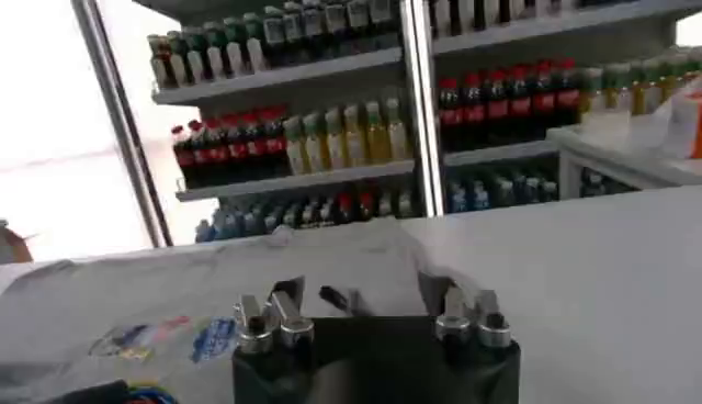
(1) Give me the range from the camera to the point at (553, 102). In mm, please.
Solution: 1133 millimetres
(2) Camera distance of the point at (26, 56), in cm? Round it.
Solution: 195 centimetres
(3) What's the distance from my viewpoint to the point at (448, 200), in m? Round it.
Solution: 1.26 metres
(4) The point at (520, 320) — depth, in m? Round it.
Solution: 0.27 metres
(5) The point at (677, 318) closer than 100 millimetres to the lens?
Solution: no
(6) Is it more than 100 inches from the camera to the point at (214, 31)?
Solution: no
